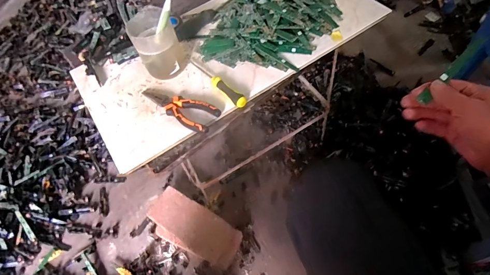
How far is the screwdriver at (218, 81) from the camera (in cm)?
56.1
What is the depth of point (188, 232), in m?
0.790
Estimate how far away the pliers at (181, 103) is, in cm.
53.7
